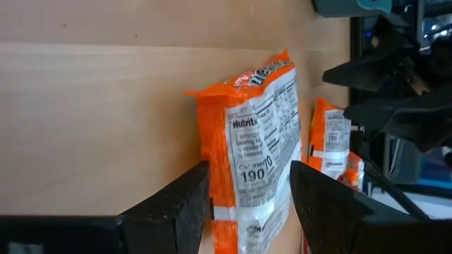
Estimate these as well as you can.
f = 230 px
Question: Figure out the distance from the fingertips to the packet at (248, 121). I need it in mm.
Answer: 24mm

